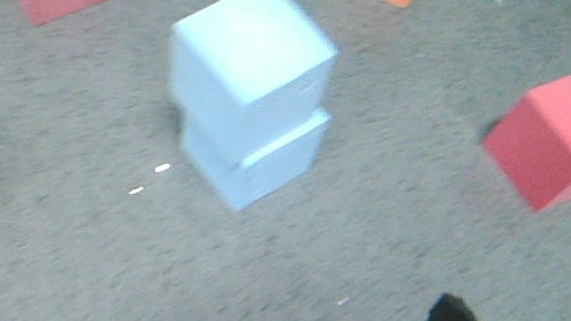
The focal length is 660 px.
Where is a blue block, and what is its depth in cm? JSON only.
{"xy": [250, 58], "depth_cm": 32.8}
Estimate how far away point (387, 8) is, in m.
0.509
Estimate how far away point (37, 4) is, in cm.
45.4
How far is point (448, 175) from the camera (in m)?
0.445
